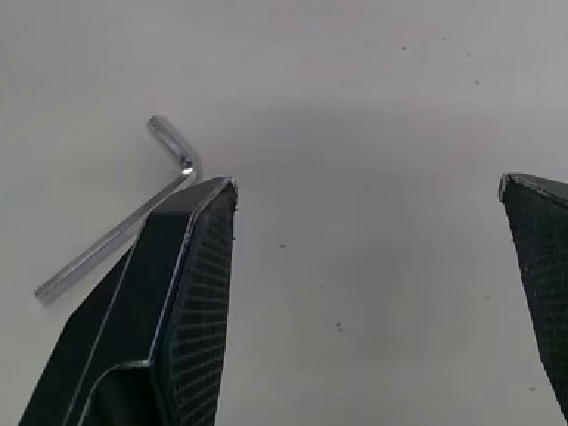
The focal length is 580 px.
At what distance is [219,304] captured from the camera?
8.4cm

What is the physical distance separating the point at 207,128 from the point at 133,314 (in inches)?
6.29

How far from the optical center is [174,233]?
0.241 feet

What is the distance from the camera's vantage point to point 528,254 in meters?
0.093

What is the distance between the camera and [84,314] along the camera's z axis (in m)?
0.065

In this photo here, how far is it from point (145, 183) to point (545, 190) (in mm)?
146

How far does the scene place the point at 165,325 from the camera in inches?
2.49

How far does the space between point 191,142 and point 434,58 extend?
12.5cm

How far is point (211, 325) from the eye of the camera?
0.080 m

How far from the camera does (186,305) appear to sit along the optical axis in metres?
0.069

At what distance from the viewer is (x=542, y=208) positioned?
86mm

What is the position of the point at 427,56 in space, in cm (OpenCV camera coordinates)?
(6.7, -7.3, 26.4)

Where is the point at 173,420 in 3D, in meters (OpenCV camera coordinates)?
(-0.012, 0.023, 0.066)

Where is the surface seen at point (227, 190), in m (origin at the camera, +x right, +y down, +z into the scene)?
(-0.009, -0.004, 0.094)

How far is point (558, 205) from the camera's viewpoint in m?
0.081
